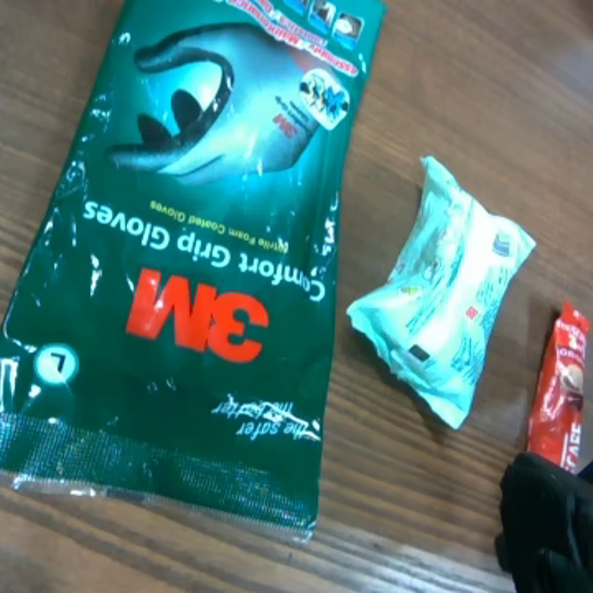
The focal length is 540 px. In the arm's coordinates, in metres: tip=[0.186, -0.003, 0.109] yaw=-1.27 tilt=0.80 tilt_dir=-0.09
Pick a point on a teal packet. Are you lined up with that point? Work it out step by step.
Teal packet: pixel (152, 402)
Going straight down, the gripper lands at: (105, 462)
Gap right in the picture ≈ 0.017 m
Gap up in the picture ≈ 0.023 m
Picture right, in the arm's axes = (cos(yaw), sin(yaw)) = (cos(-1.27), sin(-1.27)) = (0.296, -0.955)
Picture up, in the arm's axes = (-sin(yaw), cos(yaw)) = (0.955, 0.296)
Move = gap right × picture right + gap up × picture up = 0.017 × (0.296, -0.955) + 0.023 × (0.955, 0.296) = (0.027, -0.009) m
Goal = tip + move = (0.186, -0.003) + (0.027, -0.009) = (0.213, -0.012) m
Distance to move = √(0.027² + (-0.009)²) = 0.028 m
Lined up (within 0.02 m)? 0.028 ≥ 0.02, so no
